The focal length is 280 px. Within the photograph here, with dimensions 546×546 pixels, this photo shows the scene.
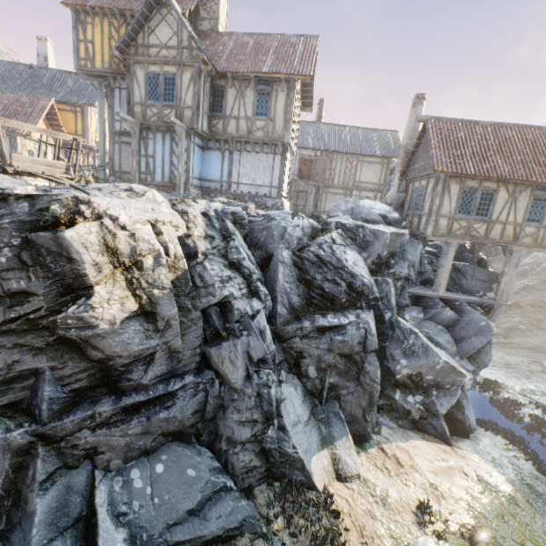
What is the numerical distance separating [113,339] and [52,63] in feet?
104

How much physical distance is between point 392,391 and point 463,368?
4.82 metres

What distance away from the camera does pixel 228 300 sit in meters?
7.70

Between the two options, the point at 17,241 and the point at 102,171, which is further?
the point at 102,171

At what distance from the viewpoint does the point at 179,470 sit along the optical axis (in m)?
6.96

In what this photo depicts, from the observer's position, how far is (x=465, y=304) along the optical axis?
596 inches

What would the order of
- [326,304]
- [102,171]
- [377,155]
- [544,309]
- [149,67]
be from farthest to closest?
[544,309] → [377,155] → [102,171] → [149,67] → [326,304]

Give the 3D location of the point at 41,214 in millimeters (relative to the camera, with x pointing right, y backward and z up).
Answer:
(-4293, -5239, 1084)

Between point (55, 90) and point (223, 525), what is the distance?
31.8 m

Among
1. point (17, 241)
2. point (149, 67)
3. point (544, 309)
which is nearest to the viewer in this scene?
point (17, 241)

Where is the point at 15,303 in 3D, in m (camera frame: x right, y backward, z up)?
(-4.84, -5.31, -0.57)

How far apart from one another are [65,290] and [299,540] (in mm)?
8046

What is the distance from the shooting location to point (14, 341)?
5434 millimetres

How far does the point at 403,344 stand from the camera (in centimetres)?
1181

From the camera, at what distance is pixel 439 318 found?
1508 cm

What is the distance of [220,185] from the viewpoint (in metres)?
16.7

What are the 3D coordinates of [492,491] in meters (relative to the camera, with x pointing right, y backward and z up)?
(7.99, -10.18, -7.92)

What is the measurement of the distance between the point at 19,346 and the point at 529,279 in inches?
1666

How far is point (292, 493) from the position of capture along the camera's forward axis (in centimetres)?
774

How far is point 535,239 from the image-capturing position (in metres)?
13.8

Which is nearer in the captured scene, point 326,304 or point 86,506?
point 86,506

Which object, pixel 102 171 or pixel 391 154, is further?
pixel 391 154

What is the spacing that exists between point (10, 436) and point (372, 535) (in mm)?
8876
